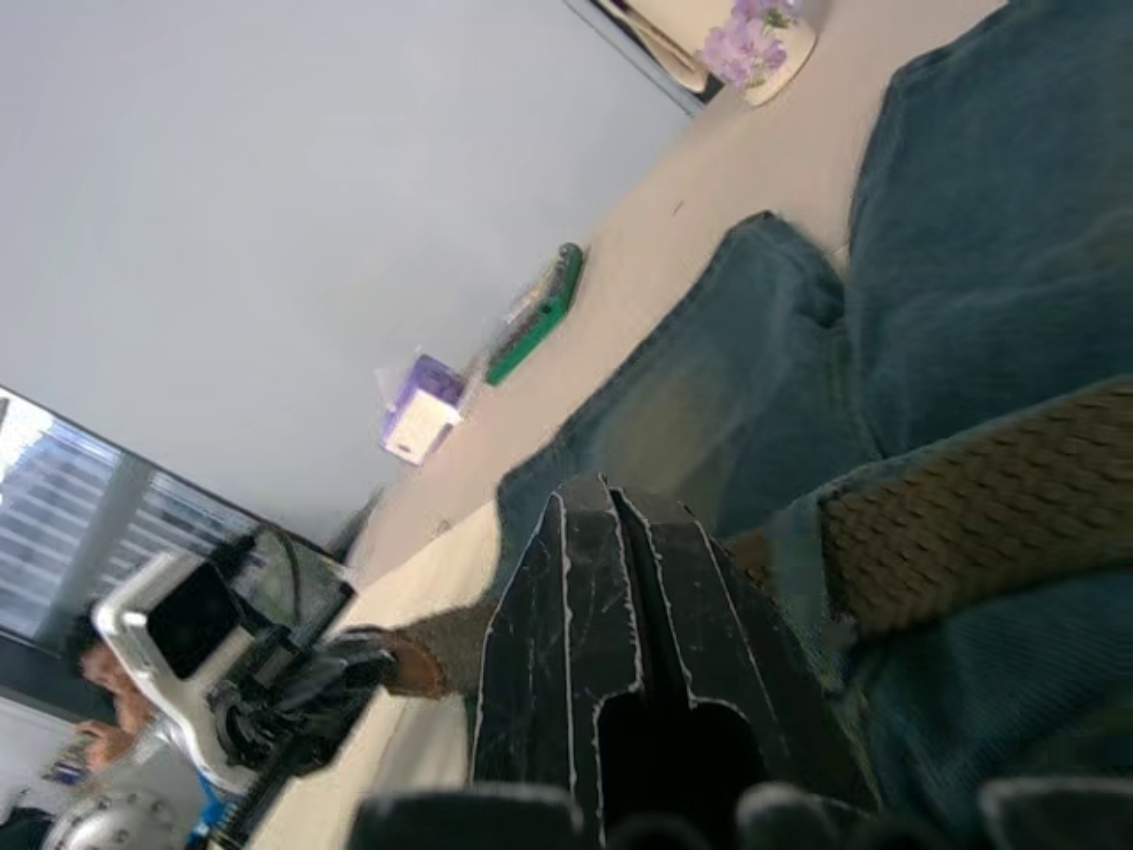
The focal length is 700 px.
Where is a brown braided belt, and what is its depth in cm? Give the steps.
Position in the image: (1024, 505)
Endpoints: (968, 440), (1009, 590)
Span in pixels = sqrt((1009 - 968)^2 + (590 - 440)^2) = 156 px
Actual span: about 3.3 cm
Depth = focal length * actual span / span in pixels = 700 * 3.3 / 156 = 14.8 cm
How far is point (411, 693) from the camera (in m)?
0.28
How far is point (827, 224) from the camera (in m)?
0.33
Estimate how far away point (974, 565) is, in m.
0.15
